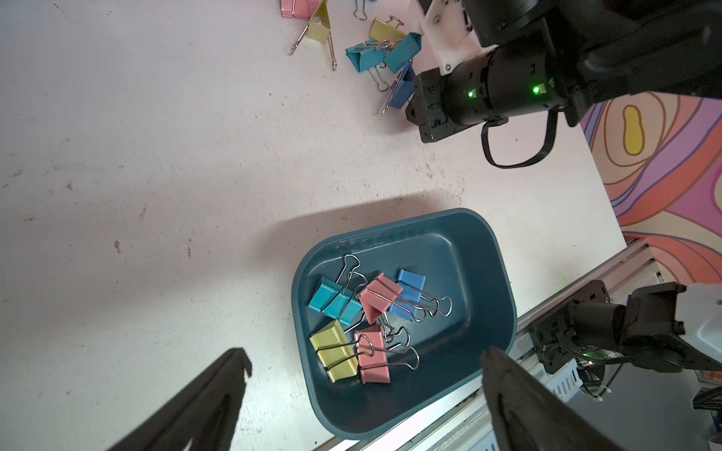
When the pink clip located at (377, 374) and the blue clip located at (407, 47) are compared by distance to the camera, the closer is the pink clip.
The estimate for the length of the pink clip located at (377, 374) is 0.057 m.
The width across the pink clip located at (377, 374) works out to 0.032 m.
